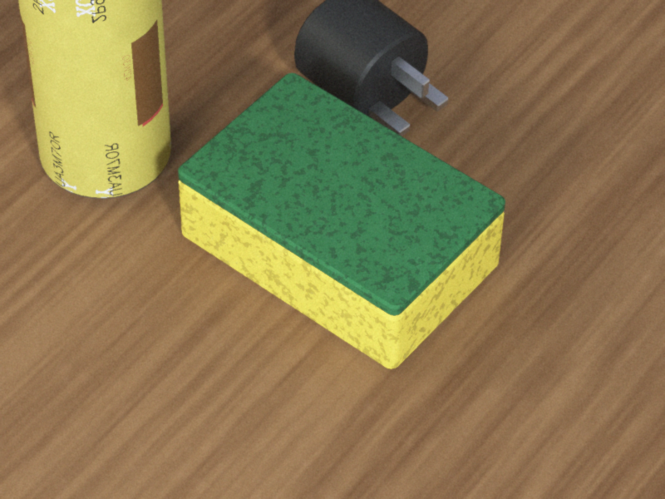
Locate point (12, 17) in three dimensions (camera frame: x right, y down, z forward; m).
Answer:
(-0.137, -0.100, 0.928)

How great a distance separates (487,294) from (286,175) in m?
0.09

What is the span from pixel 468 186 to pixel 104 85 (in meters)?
0.14

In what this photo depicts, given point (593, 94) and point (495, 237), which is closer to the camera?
point (495, 237)

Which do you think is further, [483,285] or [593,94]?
[593,94]

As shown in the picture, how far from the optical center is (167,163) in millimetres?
870

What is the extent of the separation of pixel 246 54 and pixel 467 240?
0.537 ft

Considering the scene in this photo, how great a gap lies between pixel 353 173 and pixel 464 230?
0.05m

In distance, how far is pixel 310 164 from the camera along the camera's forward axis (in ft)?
2.70

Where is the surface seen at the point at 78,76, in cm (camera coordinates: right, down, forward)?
(-9.5, -6.5, 80.4)

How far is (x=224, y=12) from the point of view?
0.93 meters

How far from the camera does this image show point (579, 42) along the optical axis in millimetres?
923

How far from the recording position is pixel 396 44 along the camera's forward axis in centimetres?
86.6

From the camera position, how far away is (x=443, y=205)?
811mm

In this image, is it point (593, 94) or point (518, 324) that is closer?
point (518, 324)

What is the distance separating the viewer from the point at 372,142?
0.83 m

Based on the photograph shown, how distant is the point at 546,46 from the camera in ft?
3.02
